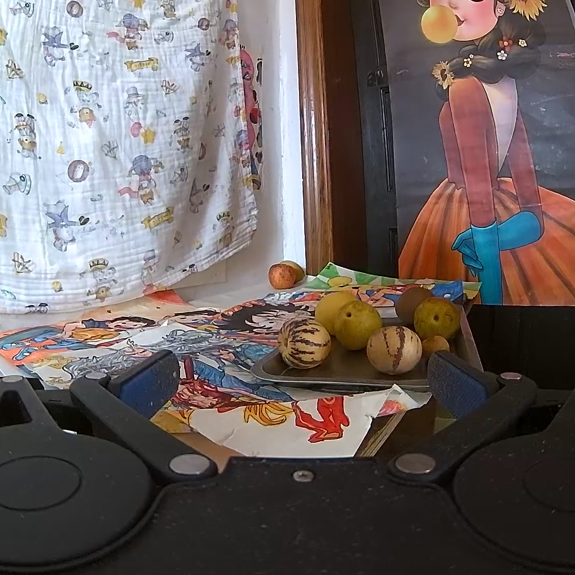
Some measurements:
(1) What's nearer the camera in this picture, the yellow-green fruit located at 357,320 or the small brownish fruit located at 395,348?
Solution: The small brownish fruit
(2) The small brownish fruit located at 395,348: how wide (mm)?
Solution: 50 mm
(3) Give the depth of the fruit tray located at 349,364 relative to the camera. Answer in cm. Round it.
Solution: 37 cm
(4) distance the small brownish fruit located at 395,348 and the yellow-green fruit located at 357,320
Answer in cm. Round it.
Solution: 8 cm
